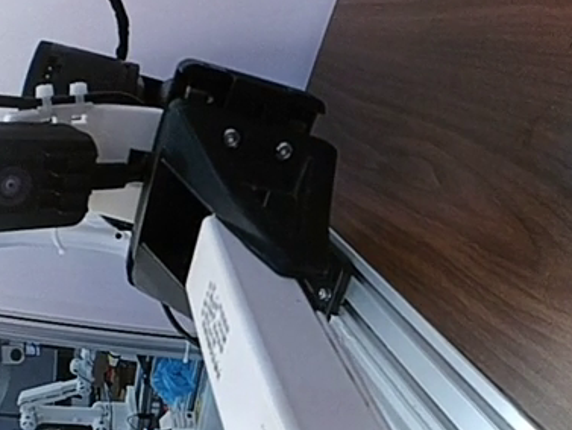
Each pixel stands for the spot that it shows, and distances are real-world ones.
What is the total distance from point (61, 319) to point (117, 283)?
0.105 meters

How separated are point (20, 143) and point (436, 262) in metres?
0.275

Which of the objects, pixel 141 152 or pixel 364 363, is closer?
pixel 141 152

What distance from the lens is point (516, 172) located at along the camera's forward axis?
11.39 inches

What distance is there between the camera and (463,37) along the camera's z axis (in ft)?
1.185

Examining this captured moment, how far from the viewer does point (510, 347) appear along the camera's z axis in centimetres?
26.7

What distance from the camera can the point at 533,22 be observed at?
294 millimetres

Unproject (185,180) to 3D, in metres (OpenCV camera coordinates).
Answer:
(-0.034, -0.012, 0.172)

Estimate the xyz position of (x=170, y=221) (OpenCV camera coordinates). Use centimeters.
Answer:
(-4.5, 0.2, 19.7)

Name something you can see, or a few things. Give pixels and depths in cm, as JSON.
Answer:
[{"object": "remote", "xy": [281, 406], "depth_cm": 9.3}]

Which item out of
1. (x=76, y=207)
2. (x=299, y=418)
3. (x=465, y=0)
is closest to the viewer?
(x=299, y=418)

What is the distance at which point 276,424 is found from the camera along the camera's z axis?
0.091 meters

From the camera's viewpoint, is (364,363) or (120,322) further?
(120,322)

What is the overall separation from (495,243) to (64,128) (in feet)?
0.804

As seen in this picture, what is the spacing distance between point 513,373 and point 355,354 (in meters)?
0.173

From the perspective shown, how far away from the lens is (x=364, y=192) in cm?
45.7

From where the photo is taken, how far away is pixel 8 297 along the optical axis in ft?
2.177

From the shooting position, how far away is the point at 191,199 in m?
0.195
